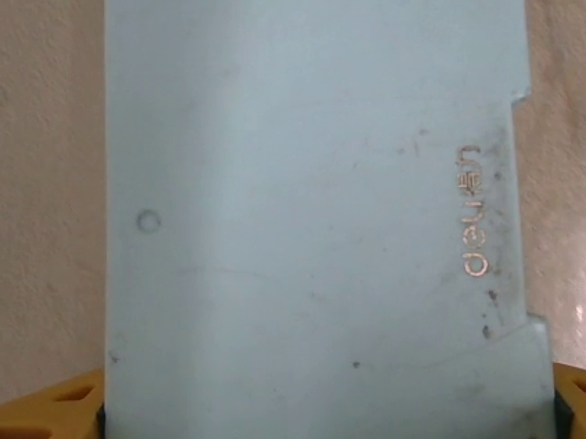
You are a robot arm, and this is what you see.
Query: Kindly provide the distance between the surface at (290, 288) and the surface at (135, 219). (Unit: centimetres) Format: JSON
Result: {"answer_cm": 2.4}
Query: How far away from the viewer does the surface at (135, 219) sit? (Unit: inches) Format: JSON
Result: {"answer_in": 3.0}
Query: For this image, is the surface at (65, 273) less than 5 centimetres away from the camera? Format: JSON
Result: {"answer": false}
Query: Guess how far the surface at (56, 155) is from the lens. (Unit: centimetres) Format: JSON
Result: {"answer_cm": 10.4}
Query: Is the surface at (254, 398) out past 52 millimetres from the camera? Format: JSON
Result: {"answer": true}
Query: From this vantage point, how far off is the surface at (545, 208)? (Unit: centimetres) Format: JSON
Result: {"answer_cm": 9.9}
